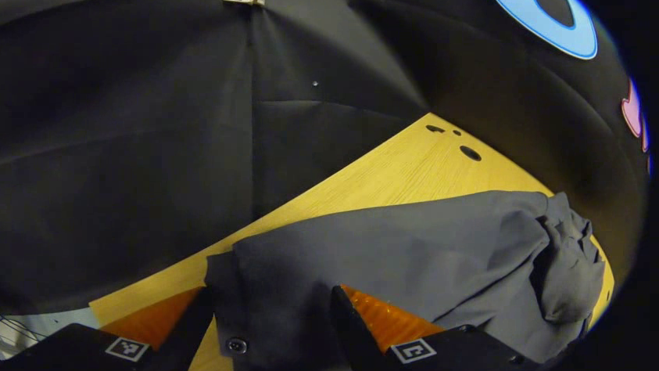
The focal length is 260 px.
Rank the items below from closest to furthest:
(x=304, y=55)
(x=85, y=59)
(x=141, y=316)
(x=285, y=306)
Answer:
1. (x=141, y=316)
2. (x=285, y=306)
3. (x=85, y=59)
4. (x=304, y=55)

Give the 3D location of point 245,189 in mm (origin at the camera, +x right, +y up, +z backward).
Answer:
(-213, -13, -608)

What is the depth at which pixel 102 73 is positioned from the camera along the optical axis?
256 millimetres

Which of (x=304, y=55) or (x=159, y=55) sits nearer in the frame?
(x=159, y=55)

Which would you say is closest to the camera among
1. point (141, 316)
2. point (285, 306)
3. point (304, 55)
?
point (141, 316)

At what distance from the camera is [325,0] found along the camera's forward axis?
44.0 centimetres

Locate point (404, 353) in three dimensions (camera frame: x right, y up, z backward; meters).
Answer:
(0.034, -0.072, -0.073)

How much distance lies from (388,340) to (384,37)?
652 mm

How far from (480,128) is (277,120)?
20.67 inches

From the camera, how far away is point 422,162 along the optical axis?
15.81 inches

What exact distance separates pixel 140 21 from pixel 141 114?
0.709ft

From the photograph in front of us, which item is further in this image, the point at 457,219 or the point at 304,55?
the point at 304,55

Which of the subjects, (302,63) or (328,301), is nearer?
(328,301)

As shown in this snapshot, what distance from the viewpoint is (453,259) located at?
22.9cm

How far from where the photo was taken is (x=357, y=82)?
1.957 ft

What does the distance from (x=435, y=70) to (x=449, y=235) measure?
1.525ft

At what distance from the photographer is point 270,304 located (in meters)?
0.150

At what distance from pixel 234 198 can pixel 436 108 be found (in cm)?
59.7

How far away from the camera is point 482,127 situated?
0.539 metres

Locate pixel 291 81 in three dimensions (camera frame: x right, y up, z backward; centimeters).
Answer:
(-8.3, 29.0, -56.0)

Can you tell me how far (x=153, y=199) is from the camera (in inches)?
17.05

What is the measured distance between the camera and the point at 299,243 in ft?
0.653

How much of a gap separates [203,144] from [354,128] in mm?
402
